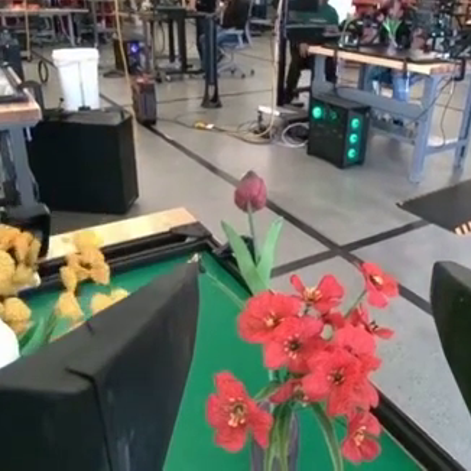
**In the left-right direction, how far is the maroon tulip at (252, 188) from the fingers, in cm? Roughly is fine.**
Left by 2 centimetres.

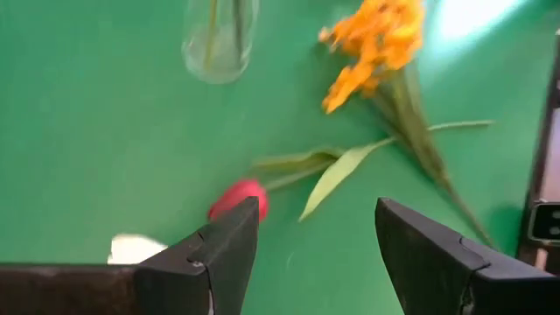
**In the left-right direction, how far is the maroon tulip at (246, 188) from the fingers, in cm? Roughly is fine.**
Left by 4 centimetres.

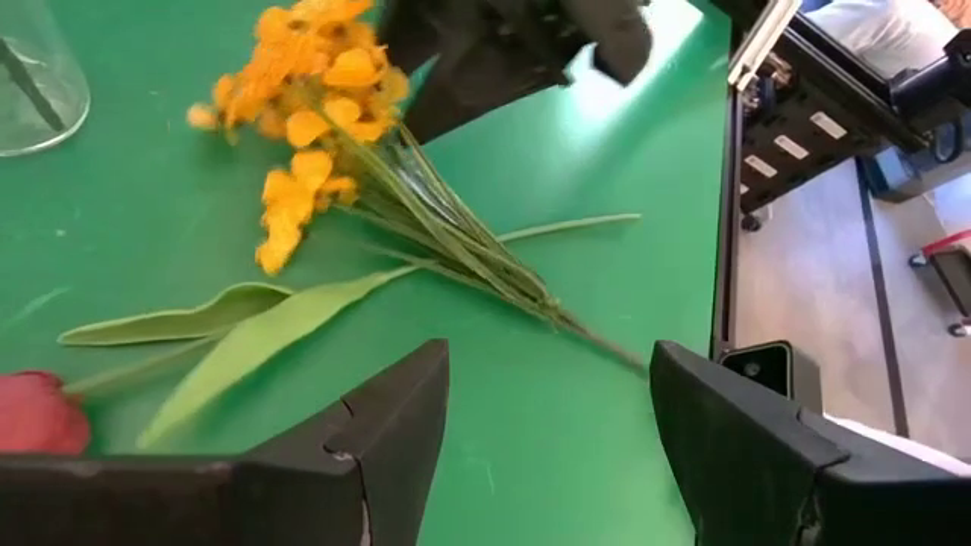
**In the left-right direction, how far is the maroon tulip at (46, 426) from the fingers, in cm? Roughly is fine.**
Left by 14 centimetres.

